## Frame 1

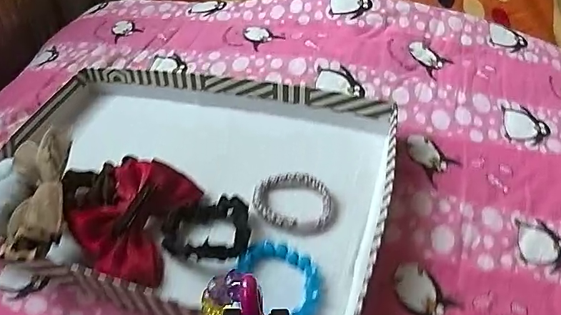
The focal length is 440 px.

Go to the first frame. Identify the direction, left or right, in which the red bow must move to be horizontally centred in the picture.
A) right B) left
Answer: A)
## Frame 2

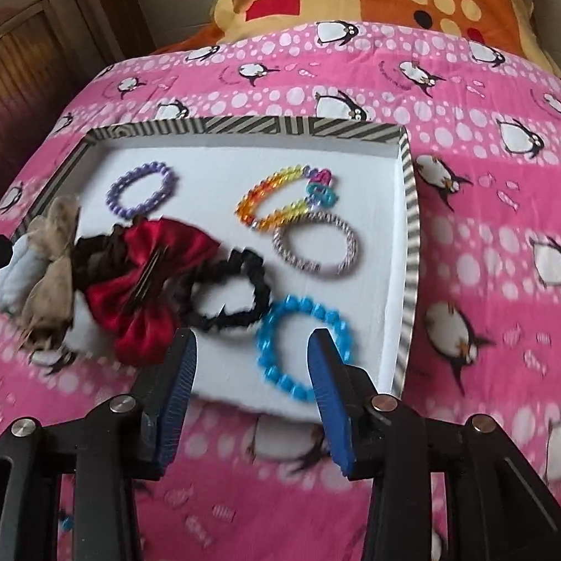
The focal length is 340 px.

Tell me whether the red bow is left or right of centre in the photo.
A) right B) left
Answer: B)
